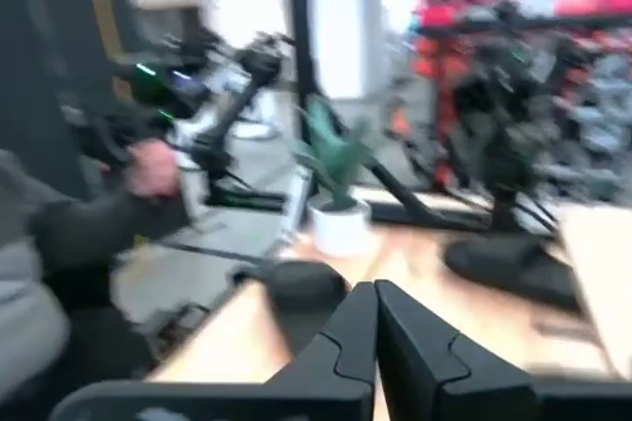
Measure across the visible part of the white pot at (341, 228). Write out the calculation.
Physical size ≈ 9.9 cm
Opposite edges: (310, 226), (370, 226)
Size in pixels = 370 - 310 = 60 px
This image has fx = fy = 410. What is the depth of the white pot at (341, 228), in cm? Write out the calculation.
Distance from the camera = focal length * physical size / size in pixels = 410 * 9.9 / 60 = 67.7 cm
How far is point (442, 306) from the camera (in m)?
0.541
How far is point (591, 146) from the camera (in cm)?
185.2
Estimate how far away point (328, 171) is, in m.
0.622
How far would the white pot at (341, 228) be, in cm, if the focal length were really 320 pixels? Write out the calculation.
Distance from the camera = focal length * physical size / size in pixels = 320 * 9.9 / 60 = 52.8 cm
